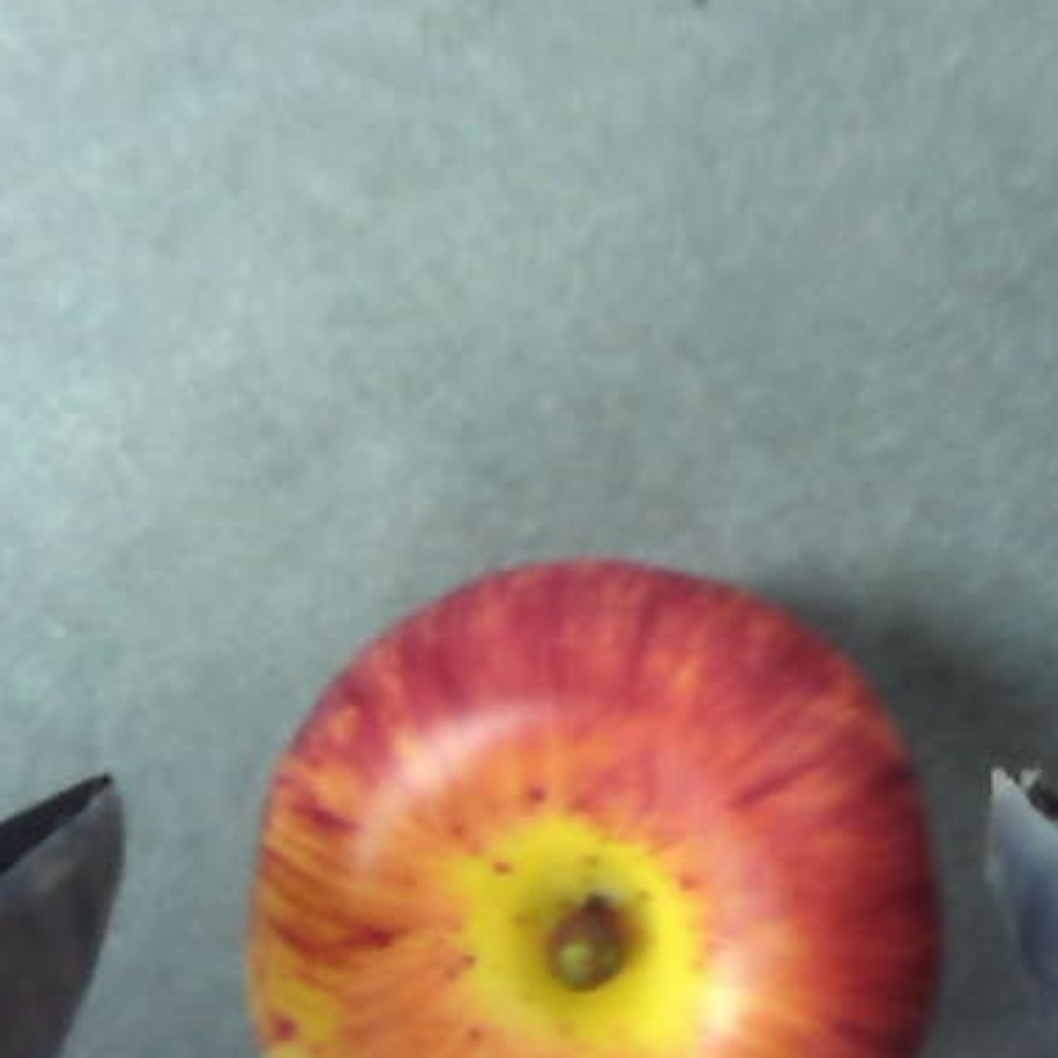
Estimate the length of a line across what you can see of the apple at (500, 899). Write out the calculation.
Real span ~ 6.6 cm
Opposite edges: (253, 899), (936, 899)
Span in the image = 936 - 253 = 683 px
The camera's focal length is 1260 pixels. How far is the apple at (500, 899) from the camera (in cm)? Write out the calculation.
Distance from the camera = focal length * real span / span in the image = 1260 * 6.6 / 683 = 12.2 cm
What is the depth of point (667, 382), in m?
0.195
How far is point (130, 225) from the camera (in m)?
0.223
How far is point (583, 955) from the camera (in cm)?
11.4
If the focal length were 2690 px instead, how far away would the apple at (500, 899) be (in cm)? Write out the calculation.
Distance from the camera = focal length * real span / span in the image = 2690 * 6.6 / 683 = 26.0 cm
